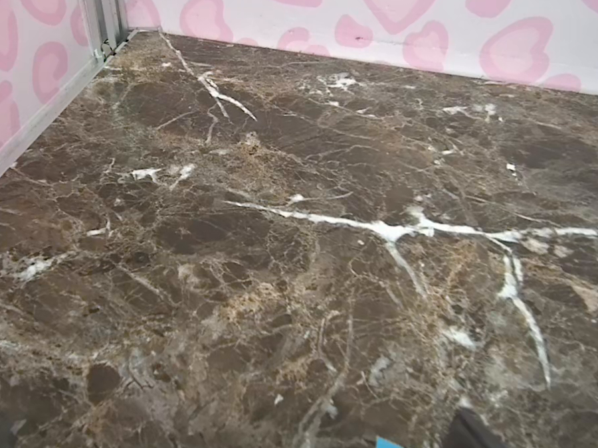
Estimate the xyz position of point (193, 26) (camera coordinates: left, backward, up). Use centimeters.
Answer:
(11.7, -45.9, 20.2)

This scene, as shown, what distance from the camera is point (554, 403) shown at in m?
0.228

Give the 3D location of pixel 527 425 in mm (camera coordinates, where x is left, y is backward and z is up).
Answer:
(-95, -219, -79)

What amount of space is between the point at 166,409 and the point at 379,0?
0.376 metres

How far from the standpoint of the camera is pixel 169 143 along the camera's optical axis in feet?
1.034

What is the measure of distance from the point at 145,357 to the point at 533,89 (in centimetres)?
37.7

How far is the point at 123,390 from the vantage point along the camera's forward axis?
0.653ft

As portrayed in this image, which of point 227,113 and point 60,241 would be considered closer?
point 60,241

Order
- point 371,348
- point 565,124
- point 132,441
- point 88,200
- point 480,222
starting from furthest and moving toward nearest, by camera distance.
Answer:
1. point 565,124
2. point 480,222
3. point 88,200
4. point 371,348
5. point 132,441

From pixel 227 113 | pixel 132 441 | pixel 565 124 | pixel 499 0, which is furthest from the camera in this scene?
pixel 499 0

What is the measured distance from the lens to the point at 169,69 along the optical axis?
38.1 cm

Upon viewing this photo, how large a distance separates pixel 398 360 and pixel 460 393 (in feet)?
0.091

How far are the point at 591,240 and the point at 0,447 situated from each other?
31.5 cm

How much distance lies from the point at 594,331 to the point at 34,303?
28.5 centimetres

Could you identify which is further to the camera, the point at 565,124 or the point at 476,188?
the point at 565,124

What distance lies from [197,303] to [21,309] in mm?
92

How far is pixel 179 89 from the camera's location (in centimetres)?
36.4

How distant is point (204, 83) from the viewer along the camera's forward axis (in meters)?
0.374

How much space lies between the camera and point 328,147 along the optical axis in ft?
1.088

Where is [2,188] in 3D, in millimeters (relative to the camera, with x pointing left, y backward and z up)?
(197, -266, 21)

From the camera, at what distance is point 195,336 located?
22.2 cm

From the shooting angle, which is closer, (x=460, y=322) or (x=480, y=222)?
(x=460, y=322)

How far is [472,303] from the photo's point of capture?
0.257m
